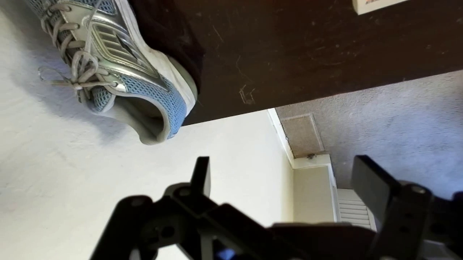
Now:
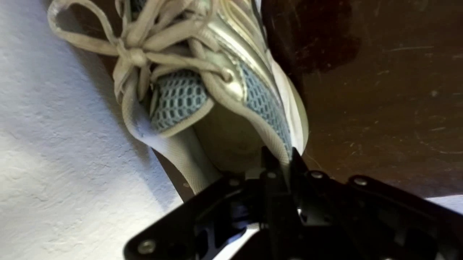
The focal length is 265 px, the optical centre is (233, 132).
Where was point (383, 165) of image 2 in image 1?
[291, 76]
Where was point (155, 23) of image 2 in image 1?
moved
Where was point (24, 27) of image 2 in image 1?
out of view
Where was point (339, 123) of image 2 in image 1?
[257, 48]
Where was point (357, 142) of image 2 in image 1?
[272, 62]
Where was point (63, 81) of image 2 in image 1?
hidden
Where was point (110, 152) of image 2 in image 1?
hidden
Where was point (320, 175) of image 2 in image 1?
on the gripper
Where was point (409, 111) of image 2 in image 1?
[300, 37]
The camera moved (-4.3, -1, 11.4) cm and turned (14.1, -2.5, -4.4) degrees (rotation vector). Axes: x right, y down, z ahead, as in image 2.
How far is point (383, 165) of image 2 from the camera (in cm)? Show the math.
Match in image 1: (291, 76)
Lens distortion: small
Corrected for the turn = (291, 76) rotated by (-14.1, 2.5, 4.4) degrees = (304, 147)
Shift in x = 304 - 383 = -79 px
Pixels from centre = 304 - 233 = 71 px
Depth = (focal length * move right - pixels from centre * move ahead) / shift = (265 * (-4.3) - 71 * 11.4) / (-79) = (-1139.5 - 809.4) / (-79) = -1948.9 / (-79) = 24.7 cm
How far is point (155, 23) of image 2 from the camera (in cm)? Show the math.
Match in image 1: it moved, so can't triangulate
Estimated depth ~ 10.4 cm
